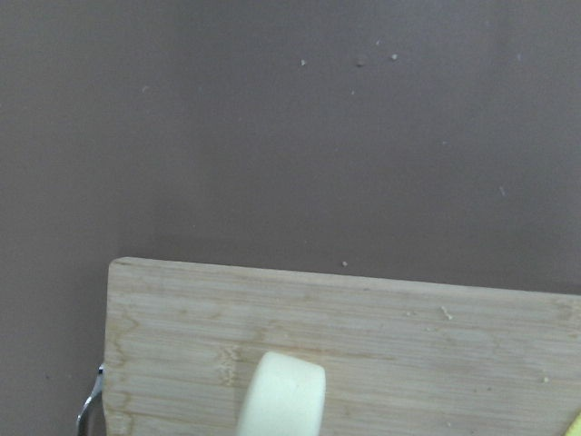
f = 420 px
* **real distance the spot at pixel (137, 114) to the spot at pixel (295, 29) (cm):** 11
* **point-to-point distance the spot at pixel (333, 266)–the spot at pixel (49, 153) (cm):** 19
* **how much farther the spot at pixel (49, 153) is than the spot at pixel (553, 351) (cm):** 5
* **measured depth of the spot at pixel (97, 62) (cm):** 26
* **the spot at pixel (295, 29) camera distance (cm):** 24
